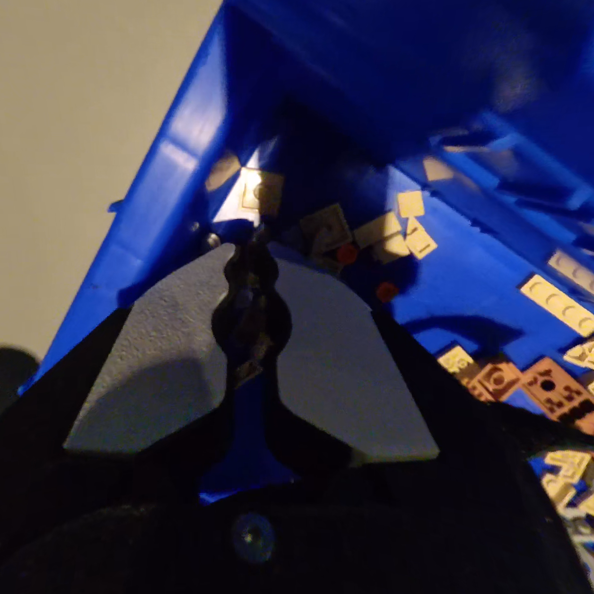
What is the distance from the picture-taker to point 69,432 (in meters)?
0.063

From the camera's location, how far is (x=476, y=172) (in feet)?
0.303

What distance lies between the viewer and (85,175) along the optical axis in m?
0.142

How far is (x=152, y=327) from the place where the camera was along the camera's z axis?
0.282ft

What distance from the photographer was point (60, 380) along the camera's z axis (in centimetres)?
7.1

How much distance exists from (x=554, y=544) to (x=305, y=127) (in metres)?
0.124

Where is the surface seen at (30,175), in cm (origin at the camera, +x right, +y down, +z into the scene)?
(-11.0, -5.0, 14.1)

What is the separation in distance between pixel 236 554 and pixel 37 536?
0.028m

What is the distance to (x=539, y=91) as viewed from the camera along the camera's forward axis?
5.1cm

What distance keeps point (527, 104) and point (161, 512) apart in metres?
0.075

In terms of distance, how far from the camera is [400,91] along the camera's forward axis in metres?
0.074

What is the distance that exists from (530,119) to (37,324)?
196 mm

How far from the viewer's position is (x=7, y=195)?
0.474 feet

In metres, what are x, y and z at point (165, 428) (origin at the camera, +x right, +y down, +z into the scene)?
(-0.024, 0.023, 0.066)

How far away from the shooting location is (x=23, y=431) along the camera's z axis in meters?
0.062

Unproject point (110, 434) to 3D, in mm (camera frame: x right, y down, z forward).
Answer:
(-33, 24, 64)
